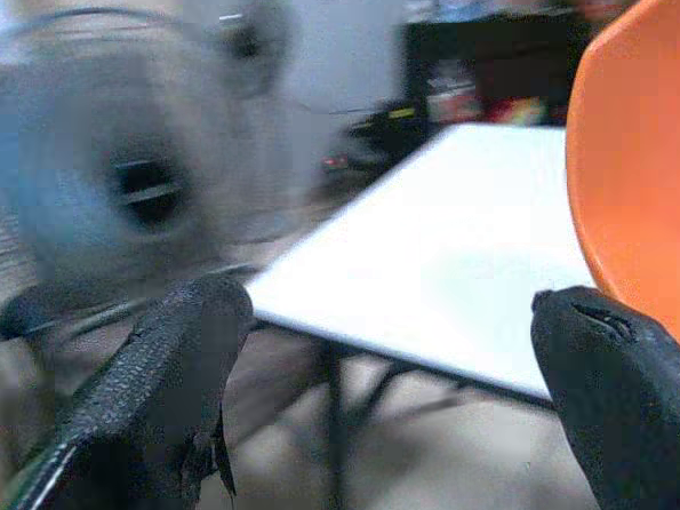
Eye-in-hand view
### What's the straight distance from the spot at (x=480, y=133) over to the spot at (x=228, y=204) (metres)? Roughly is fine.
0.48 m

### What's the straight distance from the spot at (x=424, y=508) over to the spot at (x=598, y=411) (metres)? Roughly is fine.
0.92 m

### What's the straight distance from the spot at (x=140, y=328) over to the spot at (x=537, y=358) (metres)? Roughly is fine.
0.08 m

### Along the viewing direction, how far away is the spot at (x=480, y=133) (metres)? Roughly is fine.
0.85 m

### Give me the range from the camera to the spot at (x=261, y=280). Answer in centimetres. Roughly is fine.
44 cm

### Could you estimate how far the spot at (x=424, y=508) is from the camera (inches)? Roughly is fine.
34 in

